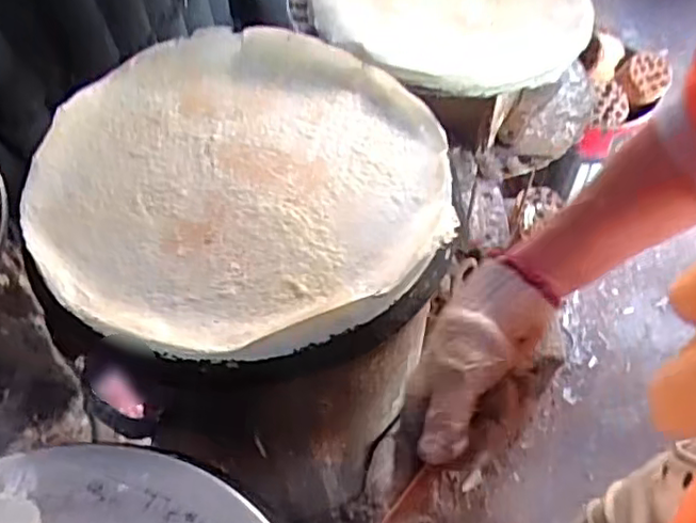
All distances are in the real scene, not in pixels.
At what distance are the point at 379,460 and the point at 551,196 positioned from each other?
0.634m

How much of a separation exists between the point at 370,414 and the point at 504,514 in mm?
620

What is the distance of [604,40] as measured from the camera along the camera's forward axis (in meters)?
1.266

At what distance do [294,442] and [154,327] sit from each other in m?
0.245

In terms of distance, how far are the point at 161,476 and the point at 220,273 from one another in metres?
0.158

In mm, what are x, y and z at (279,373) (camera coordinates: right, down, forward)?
(-54, 89, 545)

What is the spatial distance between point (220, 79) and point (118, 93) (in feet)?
0.332

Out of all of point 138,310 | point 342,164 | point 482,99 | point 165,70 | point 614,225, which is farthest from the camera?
point 482,99

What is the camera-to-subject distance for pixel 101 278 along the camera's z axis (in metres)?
0.548

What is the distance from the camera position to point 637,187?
0.411m

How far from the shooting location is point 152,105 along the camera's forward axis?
2.241 ft

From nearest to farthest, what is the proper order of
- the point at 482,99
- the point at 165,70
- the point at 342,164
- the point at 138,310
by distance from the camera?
the point at 138,310 → the point at 342,164 → the point at 165,70 → the point at 482,99

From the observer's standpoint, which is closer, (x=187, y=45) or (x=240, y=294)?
(x=240, y=294)

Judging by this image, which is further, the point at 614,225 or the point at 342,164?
the point at 342,164

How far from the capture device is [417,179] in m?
0.616

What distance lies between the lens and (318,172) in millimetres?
615

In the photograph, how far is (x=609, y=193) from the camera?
41.1cm

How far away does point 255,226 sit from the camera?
0.577m

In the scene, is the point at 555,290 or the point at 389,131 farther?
the point at 389,131

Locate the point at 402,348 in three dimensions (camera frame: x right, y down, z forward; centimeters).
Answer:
(5.4, 8.6, 67.3)

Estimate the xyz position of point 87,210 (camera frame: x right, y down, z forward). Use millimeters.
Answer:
(-219, -43, 578)

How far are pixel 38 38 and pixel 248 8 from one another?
22.18 inches

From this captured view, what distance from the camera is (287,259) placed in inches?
22.10
